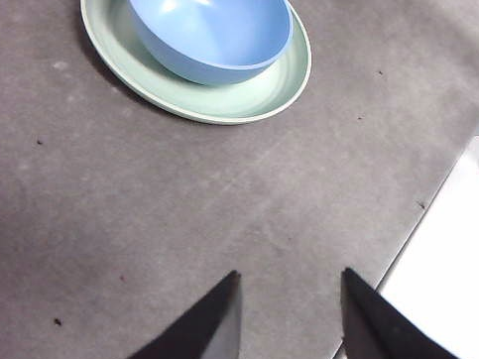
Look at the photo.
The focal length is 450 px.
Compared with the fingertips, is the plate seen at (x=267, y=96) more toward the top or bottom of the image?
top

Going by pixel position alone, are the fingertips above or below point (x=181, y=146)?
below

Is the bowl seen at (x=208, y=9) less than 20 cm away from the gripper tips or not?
no

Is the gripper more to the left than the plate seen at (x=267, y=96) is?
no

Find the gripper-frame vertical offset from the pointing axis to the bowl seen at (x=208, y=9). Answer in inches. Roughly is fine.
up by 3 in

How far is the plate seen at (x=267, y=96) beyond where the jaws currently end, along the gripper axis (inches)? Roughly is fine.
12 in

